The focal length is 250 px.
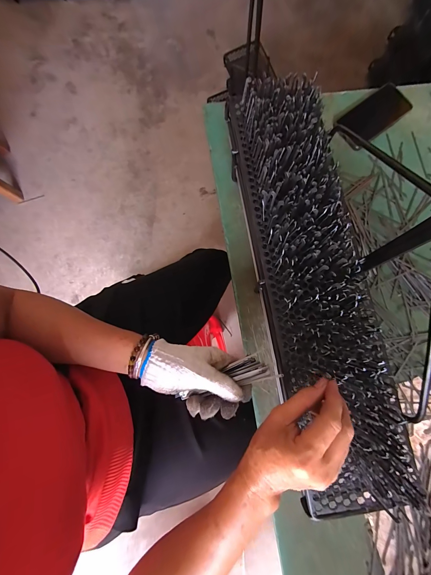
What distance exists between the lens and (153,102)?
1.30 m

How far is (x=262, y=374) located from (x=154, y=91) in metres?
1.50

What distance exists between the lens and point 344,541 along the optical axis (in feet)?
1.14

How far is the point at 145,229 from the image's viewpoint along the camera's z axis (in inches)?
44.56

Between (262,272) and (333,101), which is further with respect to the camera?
(333,101)

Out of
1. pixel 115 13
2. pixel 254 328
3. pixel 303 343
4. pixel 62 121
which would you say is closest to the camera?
pixel 303 343

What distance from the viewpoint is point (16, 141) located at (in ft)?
4.50

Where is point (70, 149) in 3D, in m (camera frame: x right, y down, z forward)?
(-0.667, -0.640, 1.235)

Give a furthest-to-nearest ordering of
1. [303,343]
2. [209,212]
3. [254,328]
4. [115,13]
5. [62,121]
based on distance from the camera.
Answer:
[115,13], [62,121], [209,212], [254,328], [303,343]

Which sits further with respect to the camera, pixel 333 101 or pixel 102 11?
pixel 102 11

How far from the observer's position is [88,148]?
1.21 metres

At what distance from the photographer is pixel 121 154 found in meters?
1.21

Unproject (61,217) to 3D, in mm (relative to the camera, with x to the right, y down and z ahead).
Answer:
(-690, -313, 1192)

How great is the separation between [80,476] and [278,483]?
0.734ft

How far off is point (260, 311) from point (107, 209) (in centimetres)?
104.1

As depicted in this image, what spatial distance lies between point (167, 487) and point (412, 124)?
82.4cm

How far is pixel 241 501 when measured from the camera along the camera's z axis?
22.9 centimetres

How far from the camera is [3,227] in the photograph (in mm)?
1172

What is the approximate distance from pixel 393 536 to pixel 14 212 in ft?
5.25

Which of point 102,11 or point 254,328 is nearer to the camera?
point 254,328

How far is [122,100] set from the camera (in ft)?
4.36

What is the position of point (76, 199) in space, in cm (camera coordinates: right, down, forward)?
(-62.8, -39.8, 120.4)

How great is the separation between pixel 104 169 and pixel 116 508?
124.8 centimetres
